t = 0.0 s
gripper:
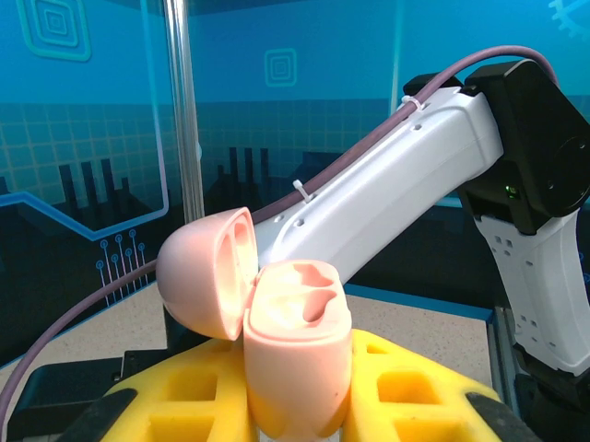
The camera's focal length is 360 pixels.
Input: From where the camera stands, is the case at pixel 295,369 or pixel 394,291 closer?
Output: case at pixel 295,369
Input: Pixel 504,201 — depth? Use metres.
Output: 0.265
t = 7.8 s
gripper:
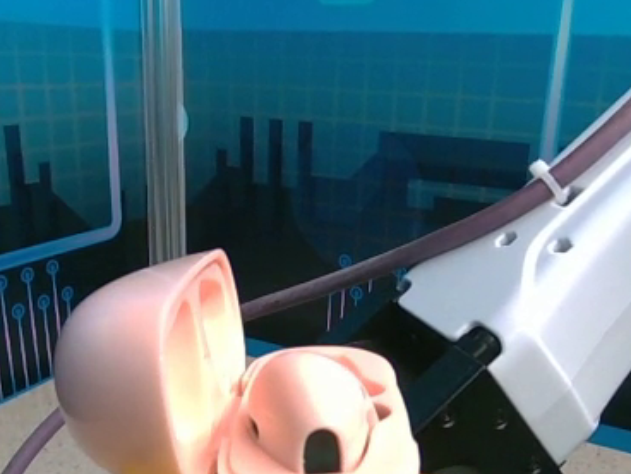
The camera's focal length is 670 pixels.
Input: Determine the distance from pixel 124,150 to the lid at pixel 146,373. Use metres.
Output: 0.869
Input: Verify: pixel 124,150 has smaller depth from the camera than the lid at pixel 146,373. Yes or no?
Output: No.
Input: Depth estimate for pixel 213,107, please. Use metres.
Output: 0.894
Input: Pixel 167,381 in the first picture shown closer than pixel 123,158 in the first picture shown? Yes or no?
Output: Yes.
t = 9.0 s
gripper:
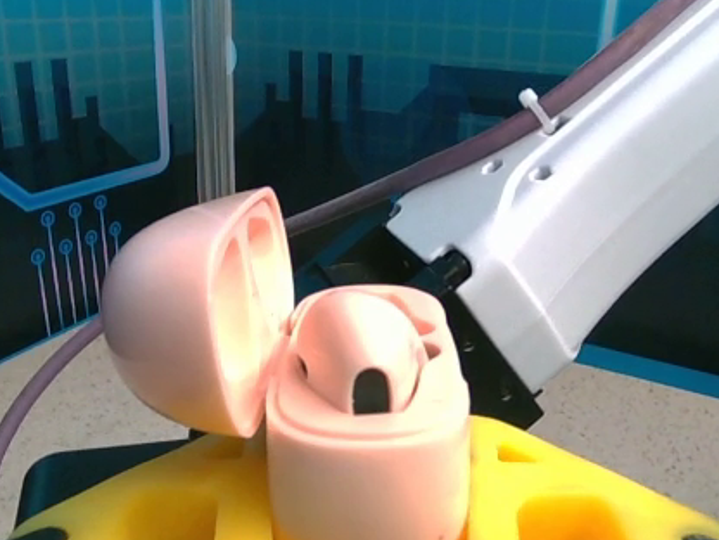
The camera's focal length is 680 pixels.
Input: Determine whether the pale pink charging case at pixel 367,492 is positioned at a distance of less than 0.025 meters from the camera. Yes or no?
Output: No.
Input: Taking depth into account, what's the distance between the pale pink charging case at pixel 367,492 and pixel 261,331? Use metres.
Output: 0.021
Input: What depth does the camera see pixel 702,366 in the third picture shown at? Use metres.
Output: 0.731
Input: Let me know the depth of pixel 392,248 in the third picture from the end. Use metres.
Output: 0.775
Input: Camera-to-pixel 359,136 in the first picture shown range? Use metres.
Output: 0.741
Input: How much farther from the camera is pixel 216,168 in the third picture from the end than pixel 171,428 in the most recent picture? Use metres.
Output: 0.302
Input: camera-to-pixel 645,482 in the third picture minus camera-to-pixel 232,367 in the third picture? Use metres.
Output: 0.490
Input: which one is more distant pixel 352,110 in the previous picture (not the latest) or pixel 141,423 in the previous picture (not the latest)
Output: pixel 352,110 in the previous picture (not the latest)
